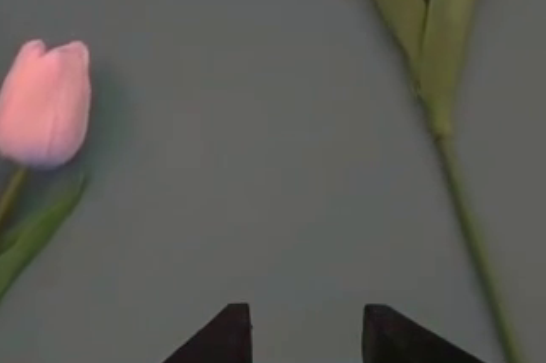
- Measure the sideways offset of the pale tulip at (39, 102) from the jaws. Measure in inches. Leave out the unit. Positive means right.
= -3.4
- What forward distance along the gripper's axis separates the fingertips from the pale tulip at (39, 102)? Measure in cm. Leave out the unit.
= 9.7
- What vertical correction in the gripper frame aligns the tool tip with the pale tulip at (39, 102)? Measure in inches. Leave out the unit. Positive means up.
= 1.2
